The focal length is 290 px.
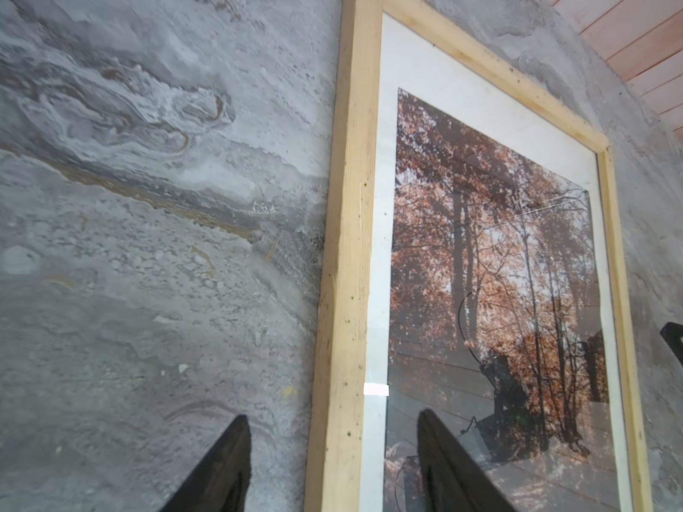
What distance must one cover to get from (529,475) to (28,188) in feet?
1.057

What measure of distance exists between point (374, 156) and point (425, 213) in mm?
52

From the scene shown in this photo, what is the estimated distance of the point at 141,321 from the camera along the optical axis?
12.0 centimetres

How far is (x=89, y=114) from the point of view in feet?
0.405

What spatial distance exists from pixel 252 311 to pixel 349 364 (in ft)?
0.177

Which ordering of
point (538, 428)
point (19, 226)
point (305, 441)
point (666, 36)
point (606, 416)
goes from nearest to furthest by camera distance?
point (19, 226), point (305, 441), point (538, 428), point (606, 416), point (666, 36)

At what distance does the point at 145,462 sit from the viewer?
11.3cm

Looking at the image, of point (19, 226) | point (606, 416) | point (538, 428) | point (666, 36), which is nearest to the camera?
point (19, 226)

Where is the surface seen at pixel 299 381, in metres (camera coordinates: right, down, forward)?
(-0.023, 0.062, 0.149)

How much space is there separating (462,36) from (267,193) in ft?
0.653

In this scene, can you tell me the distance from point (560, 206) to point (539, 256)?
0.066m

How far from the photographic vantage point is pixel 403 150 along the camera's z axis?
19.3cm

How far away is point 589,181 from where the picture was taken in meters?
0.315

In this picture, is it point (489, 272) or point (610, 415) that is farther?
point (610, 415)

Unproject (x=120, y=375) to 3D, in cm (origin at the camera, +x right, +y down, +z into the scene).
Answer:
(-9.0, 4.6, 11.4)

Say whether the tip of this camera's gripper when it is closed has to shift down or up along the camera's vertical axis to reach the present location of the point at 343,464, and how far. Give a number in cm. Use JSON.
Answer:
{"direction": "down", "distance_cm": 3.9}

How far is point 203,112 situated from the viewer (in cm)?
14.7

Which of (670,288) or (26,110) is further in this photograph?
(670,288)

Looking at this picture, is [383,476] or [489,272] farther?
[489,272]

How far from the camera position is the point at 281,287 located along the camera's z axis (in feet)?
0.498

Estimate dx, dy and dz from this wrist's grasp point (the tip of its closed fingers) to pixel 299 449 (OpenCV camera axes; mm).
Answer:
(-18, 39, 51)

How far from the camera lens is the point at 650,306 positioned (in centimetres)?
37.6

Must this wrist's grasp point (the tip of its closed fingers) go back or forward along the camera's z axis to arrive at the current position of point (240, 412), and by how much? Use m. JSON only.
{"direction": "forward", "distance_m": 0.040}

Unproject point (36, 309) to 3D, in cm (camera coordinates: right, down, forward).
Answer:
(-11.6, 1.9, 10.5)

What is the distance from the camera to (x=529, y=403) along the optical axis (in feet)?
0.708

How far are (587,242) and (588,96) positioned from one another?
0.209 metres

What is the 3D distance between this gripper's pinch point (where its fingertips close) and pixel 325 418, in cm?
4.8
